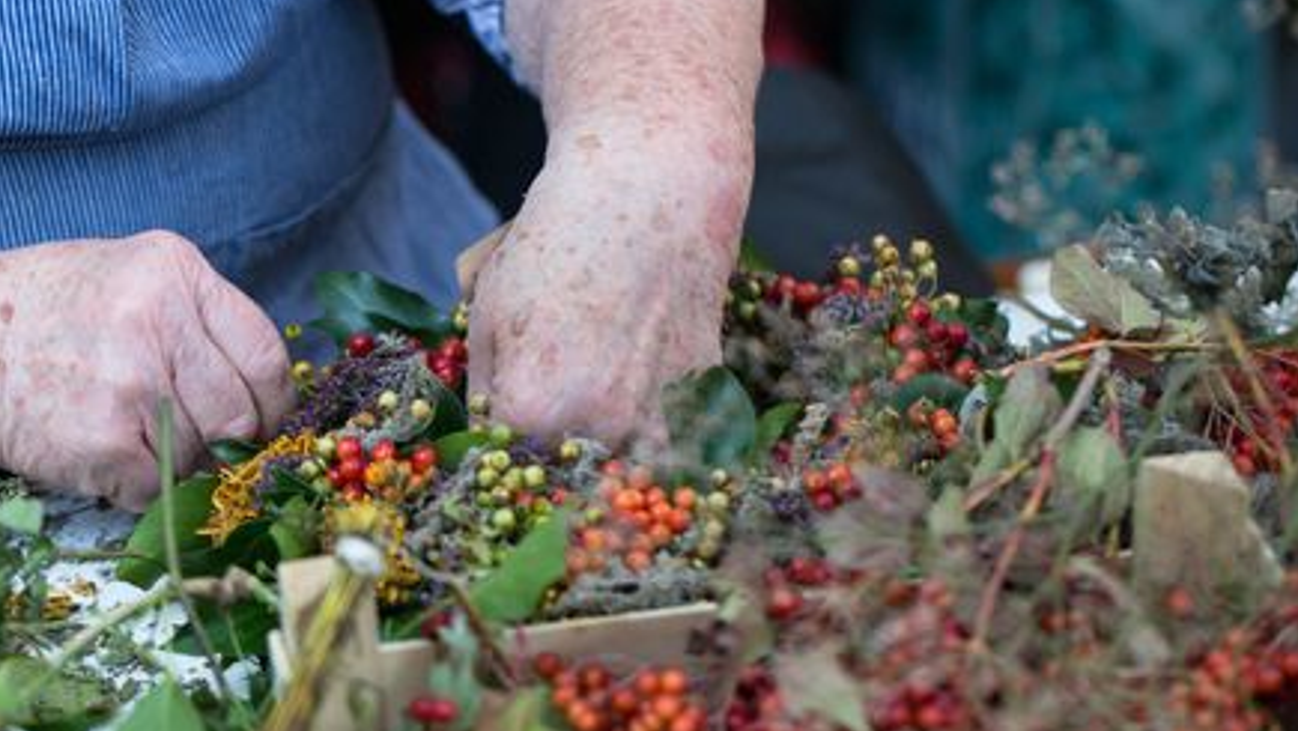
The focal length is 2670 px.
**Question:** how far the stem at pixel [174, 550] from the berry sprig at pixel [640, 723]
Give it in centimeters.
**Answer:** 17.1

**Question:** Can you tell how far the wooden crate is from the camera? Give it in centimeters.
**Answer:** 81.2

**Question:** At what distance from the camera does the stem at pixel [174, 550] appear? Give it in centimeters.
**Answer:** 85.4

